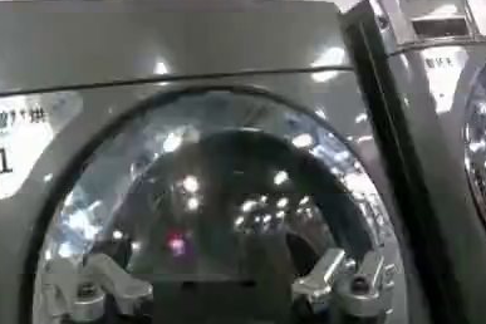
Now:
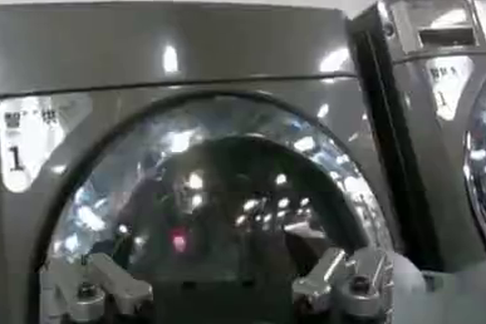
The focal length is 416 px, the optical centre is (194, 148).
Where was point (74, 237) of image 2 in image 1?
[68, 241]
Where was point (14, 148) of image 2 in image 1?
[1, 150]
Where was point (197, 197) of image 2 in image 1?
[194, 197]
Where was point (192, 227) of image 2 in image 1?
[190, 228]
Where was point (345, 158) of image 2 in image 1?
[345, 153]
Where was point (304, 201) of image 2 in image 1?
[304, 200]
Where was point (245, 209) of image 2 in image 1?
[244, 209]
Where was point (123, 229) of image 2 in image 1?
[120, 230]
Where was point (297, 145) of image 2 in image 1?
[295, 140]
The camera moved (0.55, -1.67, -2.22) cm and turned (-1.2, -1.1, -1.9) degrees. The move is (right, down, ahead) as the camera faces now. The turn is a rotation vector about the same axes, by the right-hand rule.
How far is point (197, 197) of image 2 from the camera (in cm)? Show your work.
In image 1: (194, 197)
Lens distortion: small
Corrected for the turn = (194, 197) rotated by (1.2, 1.1, 1.9) degrees = (201, 188)
Disparity in y = 188 − 197 = -9 px, too small to triangulate
Depth ≈ 62.4 cm
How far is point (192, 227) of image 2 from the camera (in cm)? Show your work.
In image 1: (190, 228)
Lens distortion: small
Corrected for the turn = (190, 228) rotated by (1.2, 1.1, 1.9) degrees = (195, 219)
Disparity in y = 219 − 227 = -8 px, too small to triangulate
Depth ≈ 61.7 cm
